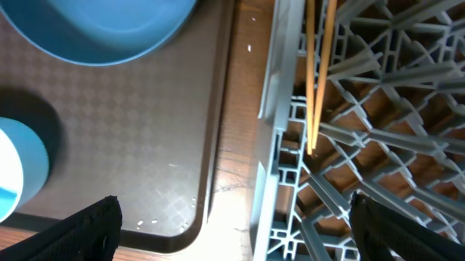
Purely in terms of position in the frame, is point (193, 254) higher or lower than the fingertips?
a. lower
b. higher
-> a
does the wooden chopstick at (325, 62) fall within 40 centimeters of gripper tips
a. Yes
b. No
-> a
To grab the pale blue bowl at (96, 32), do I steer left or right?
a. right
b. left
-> b
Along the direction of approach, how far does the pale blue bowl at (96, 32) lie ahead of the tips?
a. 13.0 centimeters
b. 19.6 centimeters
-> b
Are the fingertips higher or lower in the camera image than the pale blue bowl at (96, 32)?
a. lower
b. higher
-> a
